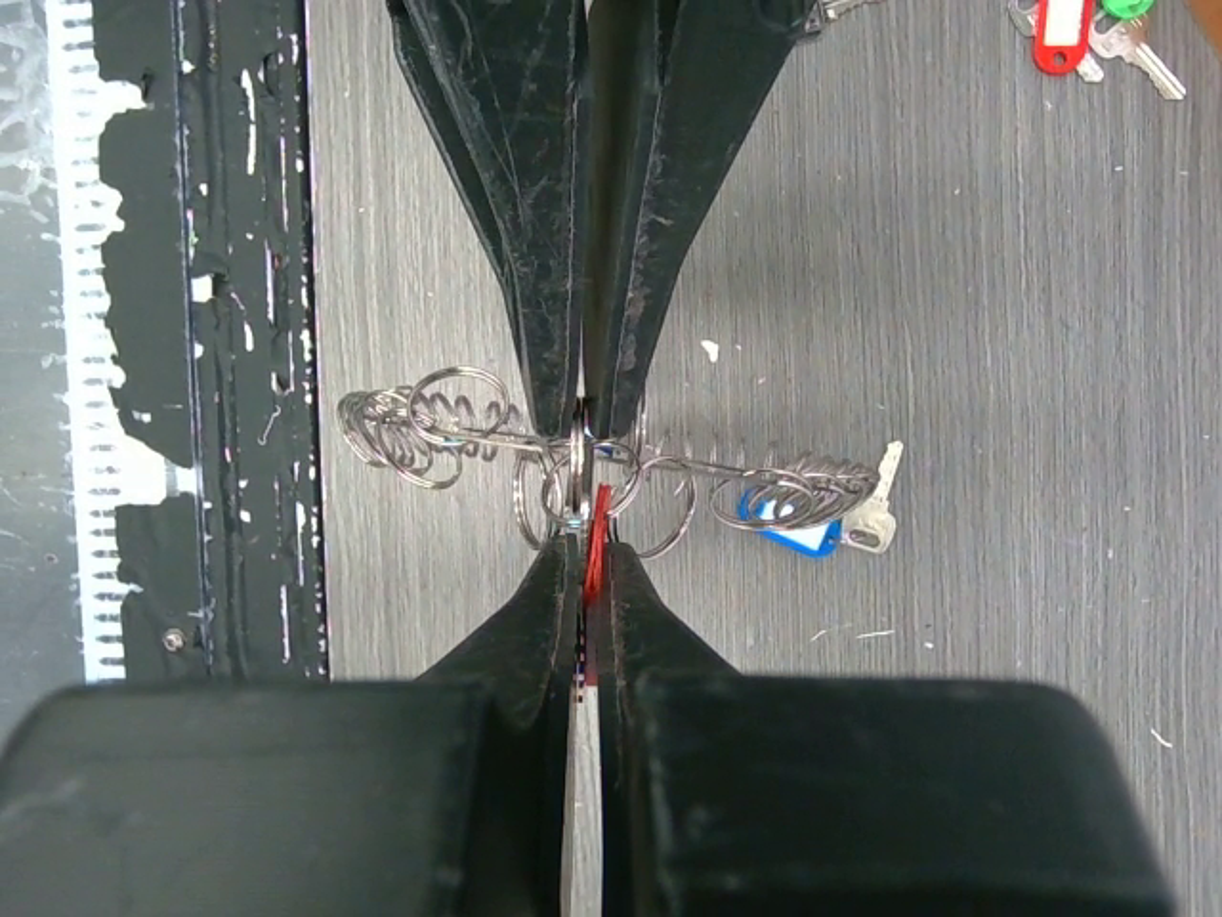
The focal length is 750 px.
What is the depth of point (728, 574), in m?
0.36
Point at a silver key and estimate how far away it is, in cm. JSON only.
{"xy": [1121, 42], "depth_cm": 32.9}
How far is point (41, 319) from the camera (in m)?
0.38
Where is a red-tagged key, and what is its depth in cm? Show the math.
Pixel: (1066, 39)
Endpoints: (1035, 32), (1088, 39)
Size in pixels = √((1088 - 1035)² + (39 - 32)²) = 53 px
Physical size ≈ 2.3 cm
Distance = focal length · physical size / size in pixels = 750 · 2.3 / 53 = 32.5 cm
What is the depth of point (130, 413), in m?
0.37
